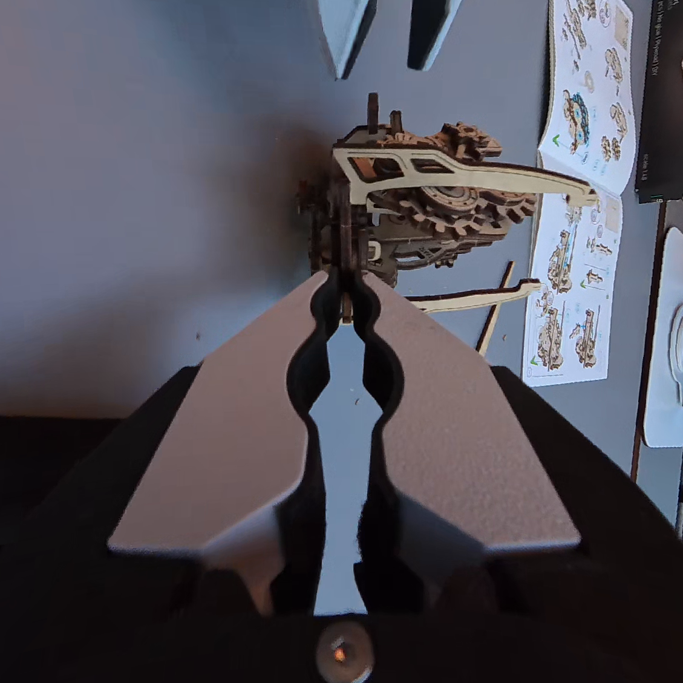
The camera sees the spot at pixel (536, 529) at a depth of 0.067 m.
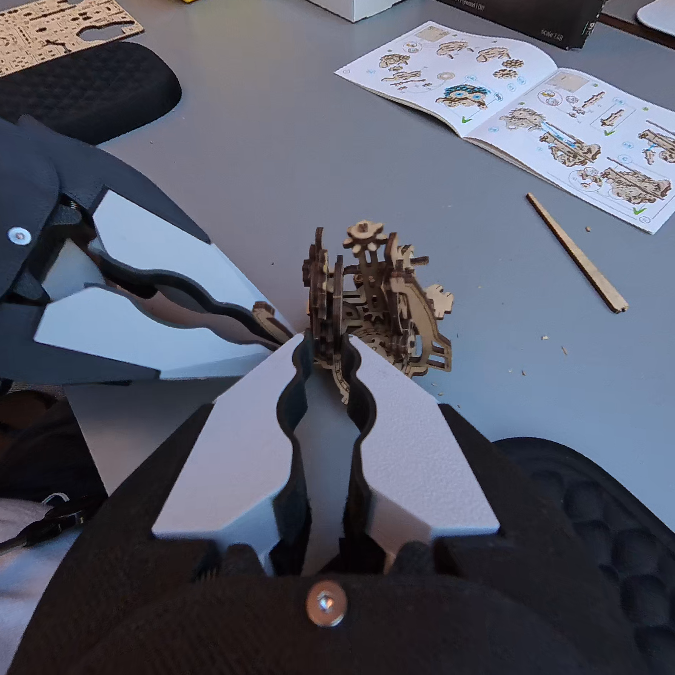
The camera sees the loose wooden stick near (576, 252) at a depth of 0.225 m.
